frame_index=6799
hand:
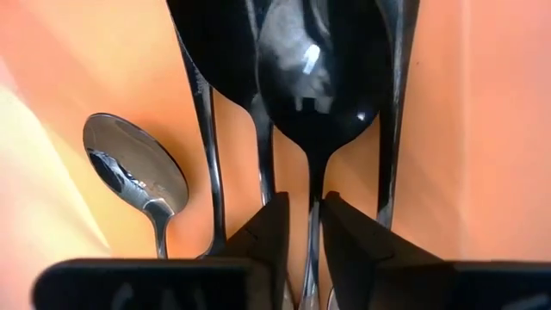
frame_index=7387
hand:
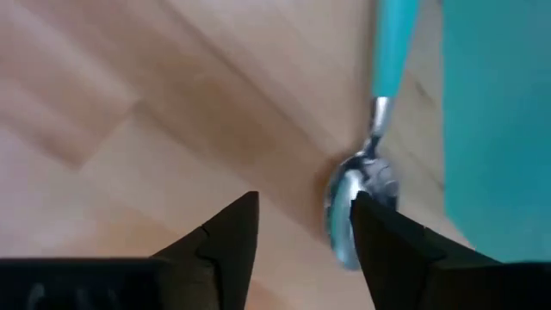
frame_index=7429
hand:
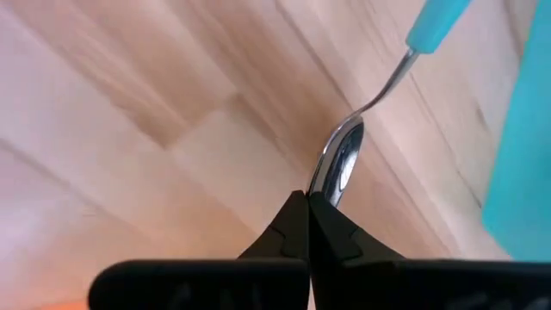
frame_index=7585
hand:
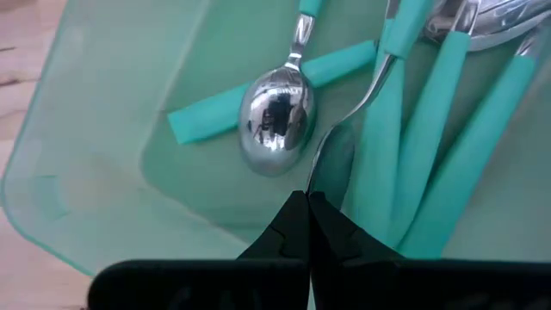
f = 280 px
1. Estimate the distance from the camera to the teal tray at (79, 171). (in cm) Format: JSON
{"value_cm": 17.8}
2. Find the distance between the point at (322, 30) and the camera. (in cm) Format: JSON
{"value_cm": 14.1}
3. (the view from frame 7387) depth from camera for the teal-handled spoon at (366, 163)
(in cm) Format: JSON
{"value_cm": 13.4}
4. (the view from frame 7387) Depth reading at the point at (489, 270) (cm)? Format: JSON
{"value_cm": 4.3}
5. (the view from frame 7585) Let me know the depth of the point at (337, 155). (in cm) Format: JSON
{"value_cm": 13.1}
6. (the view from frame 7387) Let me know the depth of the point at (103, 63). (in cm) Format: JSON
{"value_cm": 10.5}
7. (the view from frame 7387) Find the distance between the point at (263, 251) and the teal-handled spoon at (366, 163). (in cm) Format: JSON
{"value_cm": 7.2}
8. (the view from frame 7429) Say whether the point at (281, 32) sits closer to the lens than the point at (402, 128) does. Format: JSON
{"value": true}
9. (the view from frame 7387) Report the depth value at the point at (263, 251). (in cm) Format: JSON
{"value_cm": 15.1}
